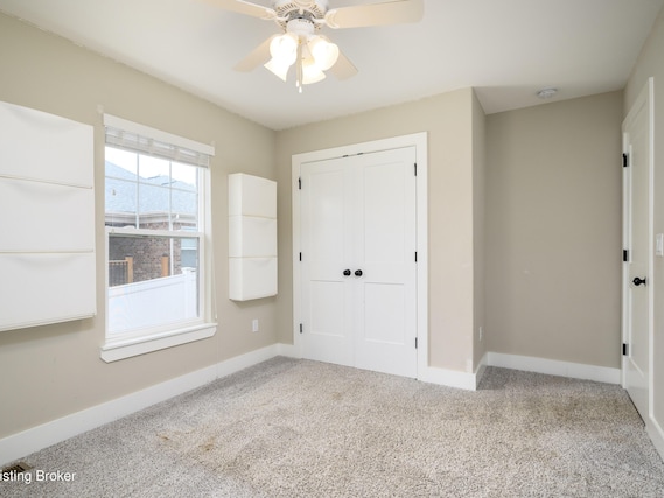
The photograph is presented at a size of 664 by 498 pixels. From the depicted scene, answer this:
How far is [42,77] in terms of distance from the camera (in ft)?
7.02

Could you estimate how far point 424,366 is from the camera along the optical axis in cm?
325

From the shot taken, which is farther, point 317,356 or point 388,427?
point 317,356

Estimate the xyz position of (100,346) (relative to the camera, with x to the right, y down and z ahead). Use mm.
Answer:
(-1569, 666, 2397)

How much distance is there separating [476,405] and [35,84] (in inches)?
143

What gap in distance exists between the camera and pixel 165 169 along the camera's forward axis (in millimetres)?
2934

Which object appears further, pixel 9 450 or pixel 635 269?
pixel 635 269

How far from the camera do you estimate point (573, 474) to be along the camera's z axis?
1.91 metres

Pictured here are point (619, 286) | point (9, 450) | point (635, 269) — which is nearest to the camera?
point (9, 450)

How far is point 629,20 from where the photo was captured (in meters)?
2.18

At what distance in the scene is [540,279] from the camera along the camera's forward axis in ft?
11.5

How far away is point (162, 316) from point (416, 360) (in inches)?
88.0

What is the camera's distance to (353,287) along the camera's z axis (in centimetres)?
364

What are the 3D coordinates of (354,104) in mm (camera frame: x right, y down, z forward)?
(201, -1343, 3369)

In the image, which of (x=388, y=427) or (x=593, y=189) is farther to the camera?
(x=593, y=189)

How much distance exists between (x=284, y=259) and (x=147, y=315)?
1.58m

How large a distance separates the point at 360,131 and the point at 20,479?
349 cm

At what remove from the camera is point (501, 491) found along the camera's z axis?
5.80 feet

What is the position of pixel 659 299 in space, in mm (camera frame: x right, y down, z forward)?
(1846, 284, 2105)

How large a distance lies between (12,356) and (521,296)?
3.99 meters

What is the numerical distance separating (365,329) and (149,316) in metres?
1.95

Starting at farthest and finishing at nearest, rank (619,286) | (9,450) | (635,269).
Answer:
1. (619,286)
2. (635,269)
3. (9,450)

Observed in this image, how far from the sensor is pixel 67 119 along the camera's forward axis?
82.5 inches
